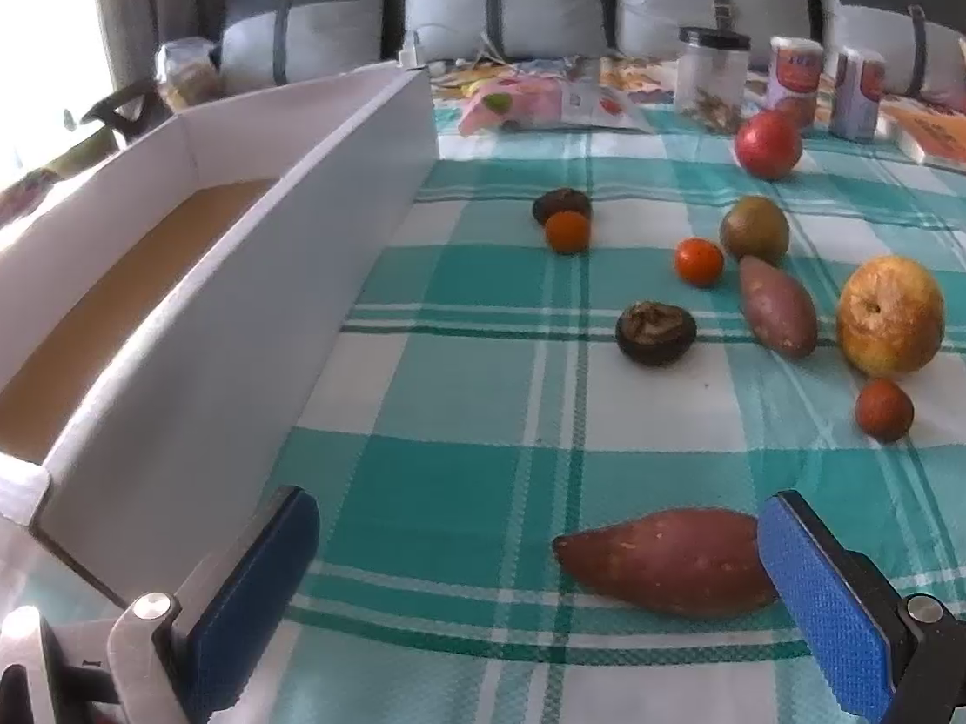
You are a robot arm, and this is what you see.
[request] If the sweet potato were nudged slightly to the left from the camera's view, would the sweet potato and the large yellow fruit located at (889,314) end up closer together or further apart?
[A] further apart
[B] closer together
[reply] A
[request] If the small brown fruit located at (883,408) were moved halfway toward the sweet potato, would it then be left of the sweet potato in the camera's view?
[A] yes
[B] no
[reply] B
[request] The dark shrivelled fruit located at (654,331) lands on which side, left or right, if the image is flipped top-to-bottom?
[A] right
[B] left
[reply] A
[request] Does a band rising from the image's bottom edge touch the red fruit located at (768,144) before it touches the small brown fruit located at (883,408)?
[A] yes
[B] no
[reply] B
[request] A scanner reads this picture one horizontal line at a time, beginning with the top line. Which of the sweet potato or the large yellow fruit located at (889,314) does it reach first?
[A] the sweet potato
[B] the large yellow fruit
[reply] B
[request] Would a camera move just long enough to touch the large yellow fruit located at (889,314) be too short to touch the red fruit located at (768,144)?
[A] no
[B] yes
[reply] B
